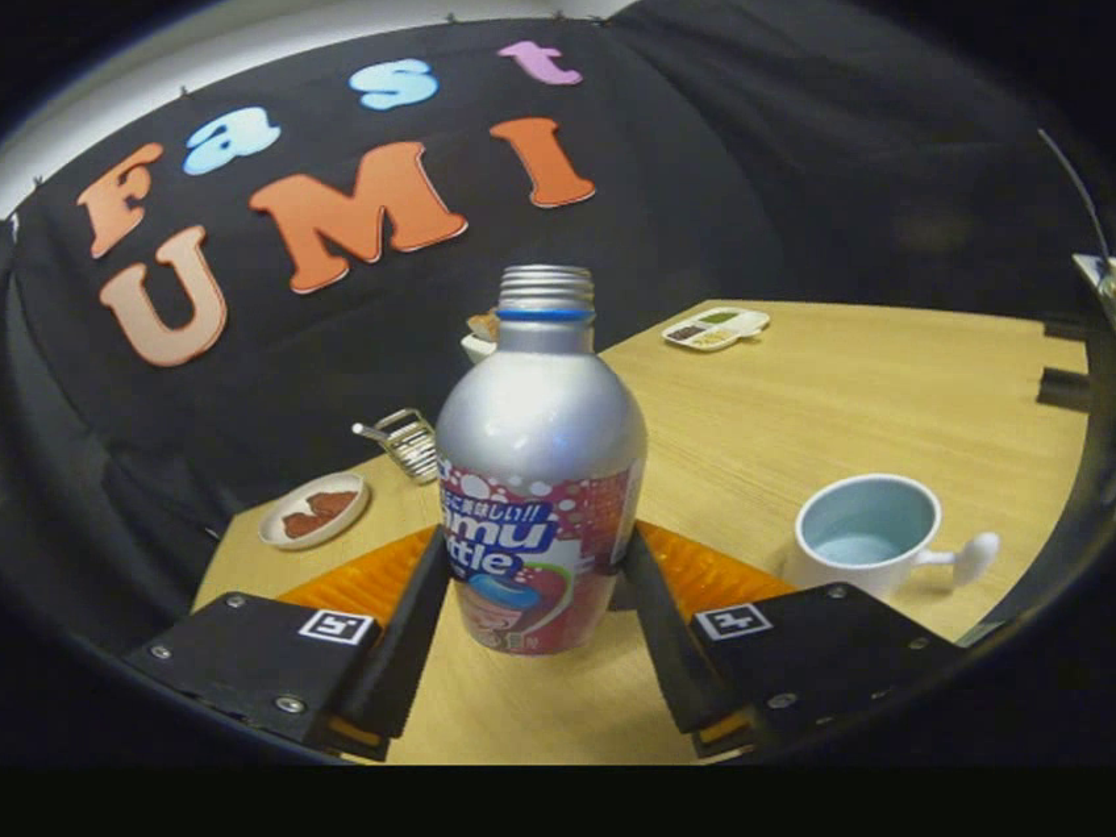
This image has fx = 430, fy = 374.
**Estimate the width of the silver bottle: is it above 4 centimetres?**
yes

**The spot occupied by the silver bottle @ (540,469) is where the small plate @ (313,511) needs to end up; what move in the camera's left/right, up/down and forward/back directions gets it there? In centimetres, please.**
right: 31.2 centimetres, then up: 19.9 centimetres, then back: 46.2 centimetres

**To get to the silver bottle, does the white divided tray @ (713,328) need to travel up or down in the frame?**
down

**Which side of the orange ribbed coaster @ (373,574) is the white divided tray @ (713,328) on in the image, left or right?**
right

